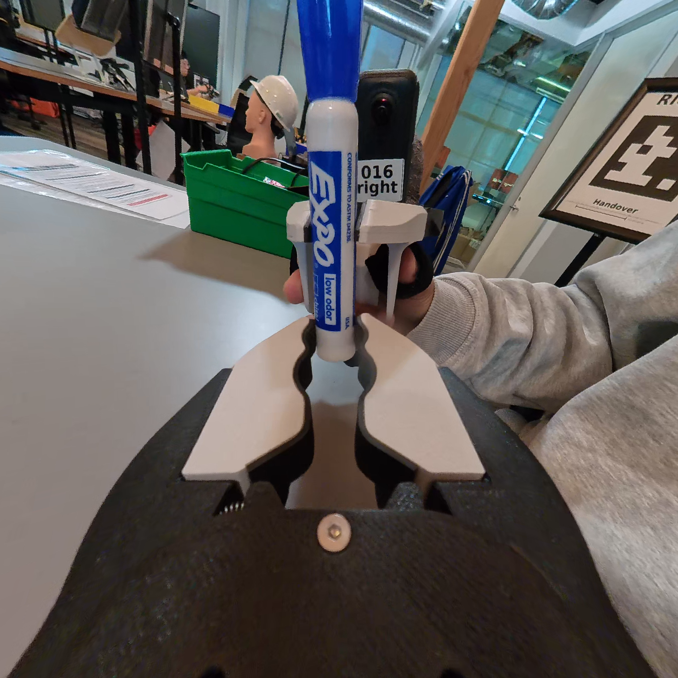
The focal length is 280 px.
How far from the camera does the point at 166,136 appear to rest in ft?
8.424

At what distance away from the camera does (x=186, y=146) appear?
2.701 metres

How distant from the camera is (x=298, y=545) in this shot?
0.158 ft

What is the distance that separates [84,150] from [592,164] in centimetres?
441.3

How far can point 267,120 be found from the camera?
1.478 meters

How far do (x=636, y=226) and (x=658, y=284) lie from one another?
0.508 metres

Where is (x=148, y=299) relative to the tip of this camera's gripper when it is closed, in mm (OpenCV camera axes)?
(-187, -29, 137)

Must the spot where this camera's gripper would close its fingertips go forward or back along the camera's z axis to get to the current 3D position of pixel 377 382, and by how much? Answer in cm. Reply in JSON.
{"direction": "back", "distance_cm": 5.7}

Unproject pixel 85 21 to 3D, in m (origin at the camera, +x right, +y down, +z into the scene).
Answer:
(-0.630, -0.788, 0.706)

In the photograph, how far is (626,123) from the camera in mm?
614

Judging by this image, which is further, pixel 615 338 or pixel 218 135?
pixel 218 135

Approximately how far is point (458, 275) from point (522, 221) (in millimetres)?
3602

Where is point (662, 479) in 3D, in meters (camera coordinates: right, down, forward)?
(0.208, 0.090, 0.183)

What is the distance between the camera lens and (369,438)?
71mm

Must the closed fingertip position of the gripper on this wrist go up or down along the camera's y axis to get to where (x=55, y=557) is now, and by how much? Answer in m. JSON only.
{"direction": "down", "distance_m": 0.104}

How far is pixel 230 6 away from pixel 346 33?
7.638m

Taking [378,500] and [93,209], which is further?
[93,209]

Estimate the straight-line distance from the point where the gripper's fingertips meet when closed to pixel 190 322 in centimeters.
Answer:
19.0

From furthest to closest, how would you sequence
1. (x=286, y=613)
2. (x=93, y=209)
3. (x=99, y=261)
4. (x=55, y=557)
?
(x=93, y=209) > (x=99, y=261) > (x=55, y=557) > (x=286, y=613)

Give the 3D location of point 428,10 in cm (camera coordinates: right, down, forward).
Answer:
(132.5, -483.9, 419.3)

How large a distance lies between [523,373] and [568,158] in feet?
11.757

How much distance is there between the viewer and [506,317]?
27.6 cm

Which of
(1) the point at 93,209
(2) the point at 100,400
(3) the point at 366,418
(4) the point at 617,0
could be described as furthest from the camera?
(4) the point at 617,0

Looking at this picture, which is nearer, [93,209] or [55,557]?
[55,557]

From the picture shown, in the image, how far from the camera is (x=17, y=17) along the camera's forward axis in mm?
2810

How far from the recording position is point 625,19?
2367mm

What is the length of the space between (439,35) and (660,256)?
5355 mm
